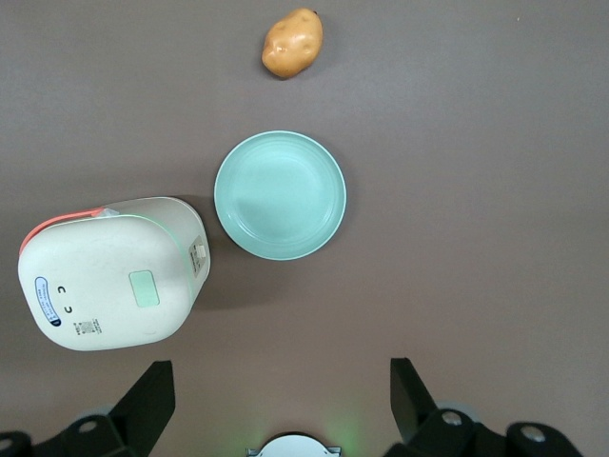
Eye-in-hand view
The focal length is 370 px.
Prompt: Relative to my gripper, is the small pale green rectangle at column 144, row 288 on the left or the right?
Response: Left

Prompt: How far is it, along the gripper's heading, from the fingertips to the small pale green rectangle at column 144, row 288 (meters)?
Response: 0.258 m

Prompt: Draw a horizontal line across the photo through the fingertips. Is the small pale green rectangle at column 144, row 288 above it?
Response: Yes

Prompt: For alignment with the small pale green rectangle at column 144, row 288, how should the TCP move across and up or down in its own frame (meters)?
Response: 0.180 m to the left / 0.048 m down

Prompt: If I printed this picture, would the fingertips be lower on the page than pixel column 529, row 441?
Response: No

